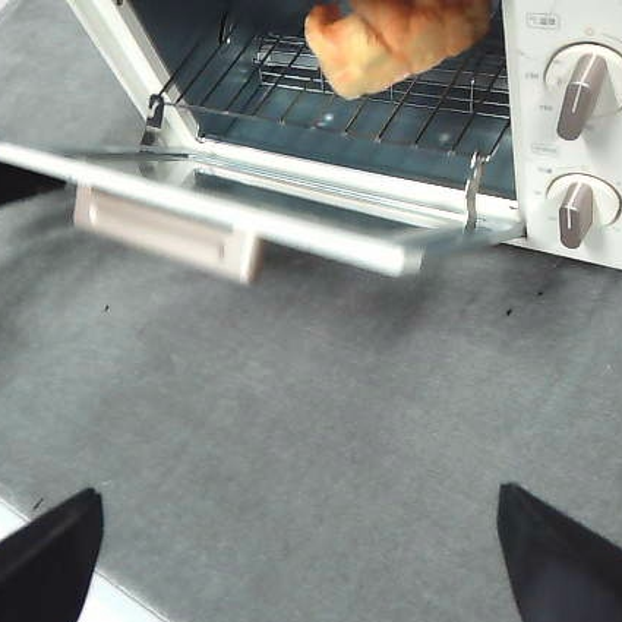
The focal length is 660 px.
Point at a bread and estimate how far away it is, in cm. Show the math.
Location: (397, 35)
Endpoints: (312, 49), (466, 49)
Apparent size = 466 - 312 = 154 px
Real size ≈ 7.5 cm
Depth = focal length * real size / apparent size = 660 * 7.5 / 154 = 32.1 cm
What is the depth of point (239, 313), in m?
0.47
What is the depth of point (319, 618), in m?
0.35
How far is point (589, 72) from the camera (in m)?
0.26
